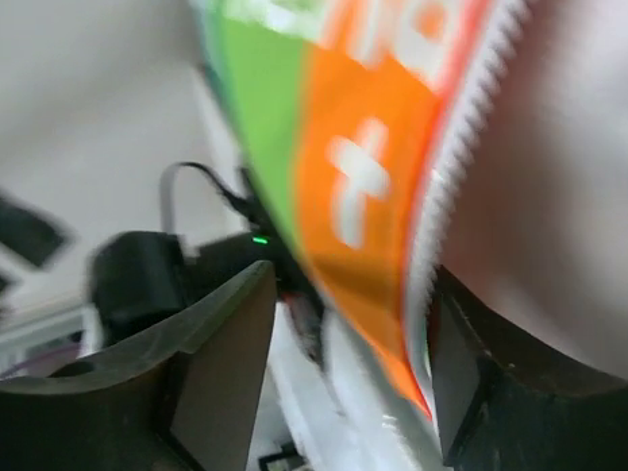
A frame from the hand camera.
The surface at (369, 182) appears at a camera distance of 12.3 centimetres.
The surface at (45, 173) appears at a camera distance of 64.1 centimetres.
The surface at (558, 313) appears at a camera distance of 12.2 centimetres.
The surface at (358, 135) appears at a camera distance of 12.2 centimetres.
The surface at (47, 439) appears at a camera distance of 5.3 centimetres.
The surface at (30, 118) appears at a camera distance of 59.4 centimetres.
